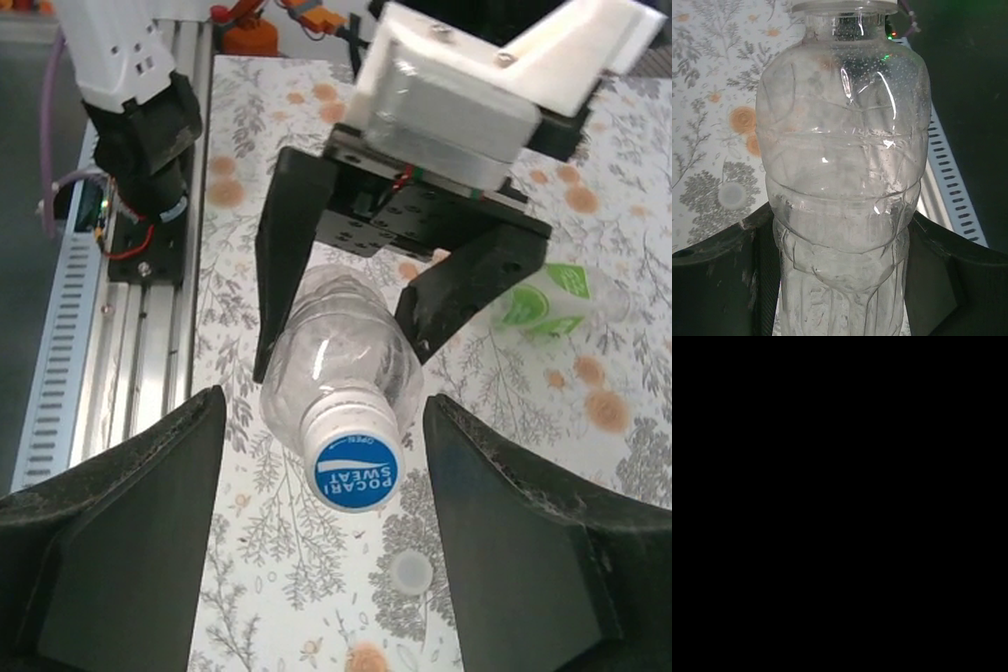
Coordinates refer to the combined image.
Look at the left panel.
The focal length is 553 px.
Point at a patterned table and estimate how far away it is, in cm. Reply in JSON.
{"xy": [284, 588], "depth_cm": 41.1}
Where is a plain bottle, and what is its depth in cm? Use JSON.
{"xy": [336, 352], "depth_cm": 19.8}
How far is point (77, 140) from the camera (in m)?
0.606
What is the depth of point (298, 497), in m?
0.444
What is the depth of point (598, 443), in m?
0.492
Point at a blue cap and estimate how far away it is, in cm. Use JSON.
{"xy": [356, 467], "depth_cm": 15.8}
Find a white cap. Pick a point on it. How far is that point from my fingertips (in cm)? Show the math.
Where the fingertips would meet: at (323, 404), depth ≈ 14.9 cm
White cap: at (409, 568), depth ≈ 42.6 cm
Ahead = object depth − fingertip depth = 42.6 − 14.9 = 27.7 cm
Right of the fingertips ≈ 6.3 cm
Down from the fingertips ≈ 16.4 cm
Distance = √(ahead² + right² + down²) = √(27.7² + 6.3² + 16.4²) = 32.8 cm
